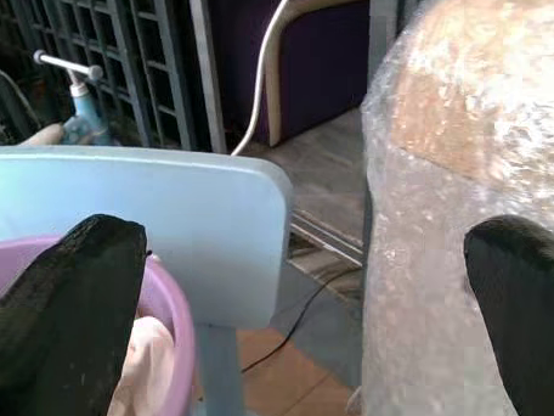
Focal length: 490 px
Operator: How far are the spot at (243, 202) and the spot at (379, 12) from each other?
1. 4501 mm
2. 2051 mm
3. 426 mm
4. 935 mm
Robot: 3. 426 mm
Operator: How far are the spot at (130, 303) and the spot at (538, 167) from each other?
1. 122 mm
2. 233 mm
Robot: 1. 122 mm
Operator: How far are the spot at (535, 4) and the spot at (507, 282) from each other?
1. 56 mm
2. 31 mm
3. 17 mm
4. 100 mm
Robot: 4. 100 mm
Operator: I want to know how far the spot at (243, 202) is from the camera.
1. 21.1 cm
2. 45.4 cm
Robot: 2. 45.4 cm
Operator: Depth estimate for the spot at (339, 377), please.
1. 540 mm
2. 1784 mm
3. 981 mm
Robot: 3. 981 mm
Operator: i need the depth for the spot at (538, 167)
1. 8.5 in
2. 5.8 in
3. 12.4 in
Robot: 2. 5.8 in
